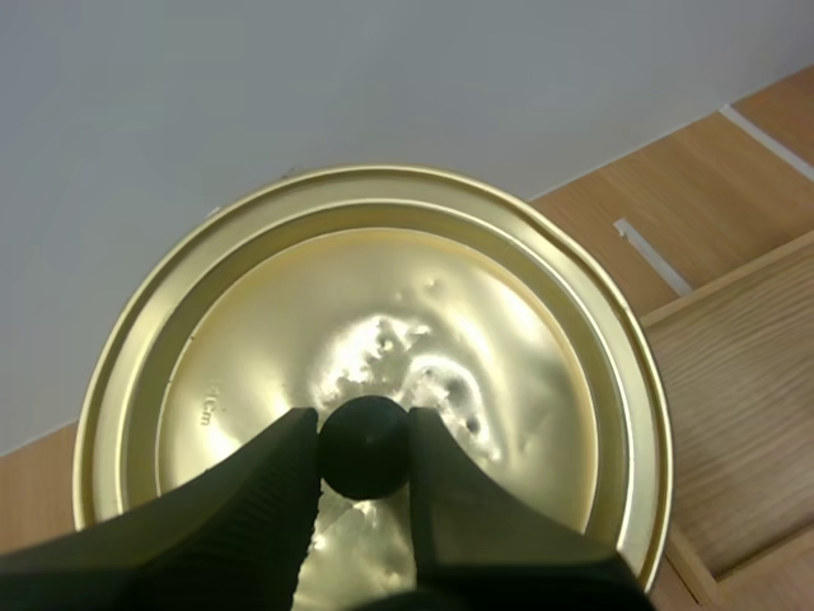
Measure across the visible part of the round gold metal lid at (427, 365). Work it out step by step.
Real span ≈ 16.1 cm
Opposite edges: (113, 332), (662, 391)
Span in the image = sqrt((662 - 113)^2 + (391 - 332)^2) = 552 px
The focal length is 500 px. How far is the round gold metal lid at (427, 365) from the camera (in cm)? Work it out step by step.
Distance = focal length * real span / span in the image = 500 * 16.1 / 552 = 14.6 cm
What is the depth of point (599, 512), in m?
0.140
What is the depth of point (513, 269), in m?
0.157
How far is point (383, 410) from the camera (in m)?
0.124
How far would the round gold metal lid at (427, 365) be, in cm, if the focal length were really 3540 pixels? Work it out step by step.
Distance = focal length * real span / span in the image = 3540 * 16.1 / 552 = 103.3 cm
